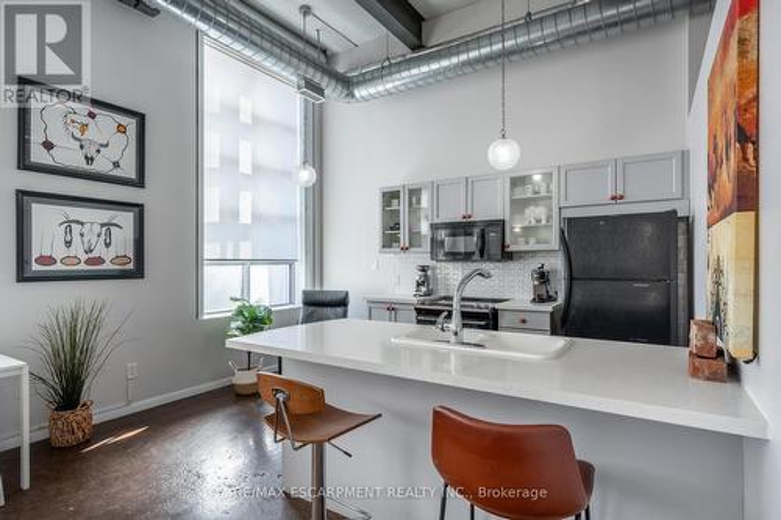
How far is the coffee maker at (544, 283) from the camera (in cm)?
404.7
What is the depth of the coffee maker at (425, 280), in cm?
487.5
